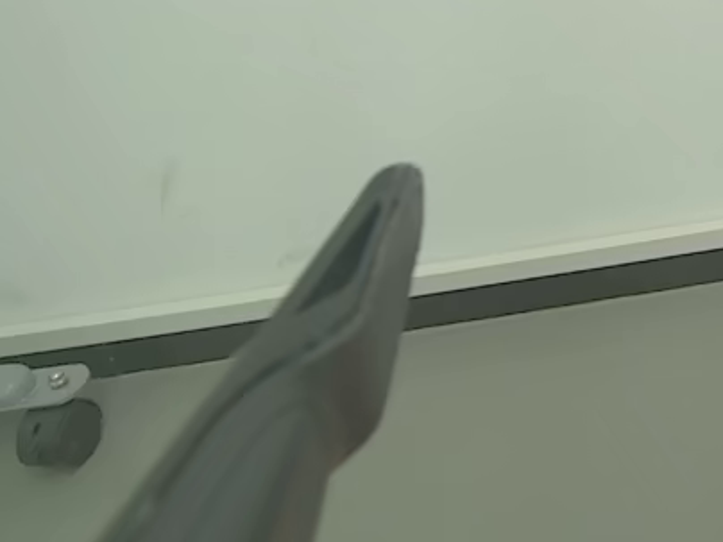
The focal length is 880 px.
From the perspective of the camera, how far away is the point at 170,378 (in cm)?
86.4

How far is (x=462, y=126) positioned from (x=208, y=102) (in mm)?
200

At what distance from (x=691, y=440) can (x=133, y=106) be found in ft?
1.681

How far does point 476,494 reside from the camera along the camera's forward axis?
2.245 feet

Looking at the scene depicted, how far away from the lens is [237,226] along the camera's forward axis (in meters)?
0.789

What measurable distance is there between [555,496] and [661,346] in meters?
0.175

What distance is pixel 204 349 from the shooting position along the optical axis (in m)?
0.858

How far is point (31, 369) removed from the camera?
2.685 feet

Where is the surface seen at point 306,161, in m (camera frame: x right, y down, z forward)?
(-0.041, -0.092, 0.745)

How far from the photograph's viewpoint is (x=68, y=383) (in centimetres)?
80.5

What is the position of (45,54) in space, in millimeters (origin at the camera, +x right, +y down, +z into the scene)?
(-232, -166, 712)

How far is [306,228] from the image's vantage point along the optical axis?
782 mm

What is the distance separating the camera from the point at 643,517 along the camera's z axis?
62.7 centimetres

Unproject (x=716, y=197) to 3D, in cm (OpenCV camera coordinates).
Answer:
(31.4, -6.2, 72.6)

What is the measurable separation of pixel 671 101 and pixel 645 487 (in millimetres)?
310

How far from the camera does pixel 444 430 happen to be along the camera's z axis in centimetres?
74.1
